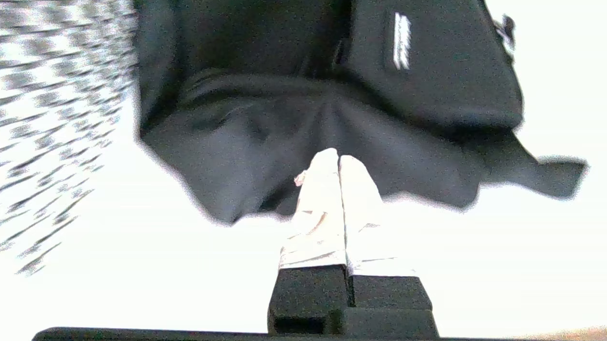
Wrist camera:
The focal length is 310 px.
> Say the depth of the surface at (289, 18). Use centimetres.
33.1 centimetres
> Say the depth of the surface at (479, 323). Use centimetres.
25.2 centimetres
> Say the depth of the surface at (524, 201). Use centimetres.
28.9 centimetres
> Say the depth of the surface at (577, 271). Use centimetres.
27.0 centimetres
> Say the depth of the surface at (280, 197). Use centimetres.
26.6 centimetres
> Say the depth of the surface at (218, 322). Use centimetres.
24.0 centimetres
